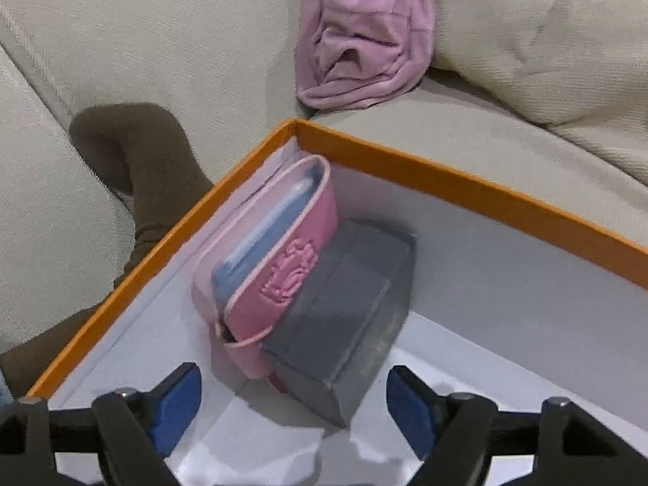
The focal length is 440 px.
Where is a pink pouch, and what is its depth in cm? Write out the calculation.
Pixel: (271, 255)
Endpoints: (223, 338), (308, 154)
Span in the image = sqrt((308 - 223)^2 + (338 - 154)^2) = 203 px
True span ≈ 7.8 cm
Distance from the camera = focal length * true span / span in the image = 440 * 7.8 / 203 = 16.9 cm
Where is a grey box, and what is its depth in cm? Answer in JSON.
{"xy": [342, 305], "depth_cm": 16.1}
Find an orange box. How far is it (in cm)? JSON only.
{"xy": [527, 213], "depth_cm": 12.8}
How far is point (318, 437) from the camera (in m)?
0.205
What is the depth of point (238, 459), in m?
0.206
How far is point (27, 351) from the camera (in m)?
0.218
